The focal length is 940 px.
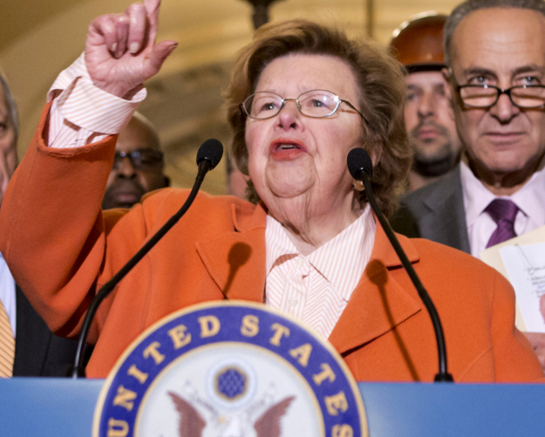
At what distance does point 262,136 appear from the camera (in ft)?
6.04

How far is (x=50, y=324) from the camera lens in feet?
5.53

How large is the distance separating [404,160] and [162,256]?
2.14 ft

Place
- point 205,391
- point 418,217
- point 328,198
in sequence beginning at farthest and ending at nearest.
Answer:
point 418,217
point 328,198
point 205,391

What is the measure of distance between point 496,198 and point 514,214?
0.06 m

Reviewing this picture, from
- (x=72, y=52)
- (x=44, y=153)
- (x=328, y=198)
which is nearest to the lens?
(x=44, y=153)

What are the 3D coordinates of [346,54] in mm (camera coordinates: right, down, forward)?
(156, -345, 1998)

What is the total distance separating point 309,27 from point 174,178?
14793 millimetres

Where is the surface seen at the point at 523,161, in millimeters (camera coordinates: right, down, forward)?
(662, -149, 2495)

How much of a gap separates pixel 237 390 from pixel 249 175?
1091 millimetres

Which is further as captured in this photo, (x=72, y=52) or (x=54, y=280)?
(x=72, y=52)

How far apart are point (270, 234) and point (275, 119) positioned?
8.9 inches

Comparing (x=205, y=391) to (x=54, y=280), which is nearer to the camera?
(x=205, y=391)

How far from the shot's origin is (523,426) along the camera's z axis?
0.98 meters

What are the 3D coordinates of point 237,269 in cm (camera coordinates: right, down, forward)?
(-6, 9, 172)

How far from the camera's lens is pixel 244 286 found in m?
1.69

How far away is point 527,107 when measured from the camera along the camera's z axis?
248 cm

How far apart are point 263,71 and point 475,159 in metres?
0.83

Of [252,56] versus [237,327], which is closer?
[237,327]

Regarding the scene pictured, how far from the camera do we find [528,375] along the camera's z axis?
1608 millimetres

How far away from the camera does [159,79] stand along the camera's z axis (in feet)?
41.8

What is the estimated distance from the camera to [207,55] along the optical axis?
12587mm

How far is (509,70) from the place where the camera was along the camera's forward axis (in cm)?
252
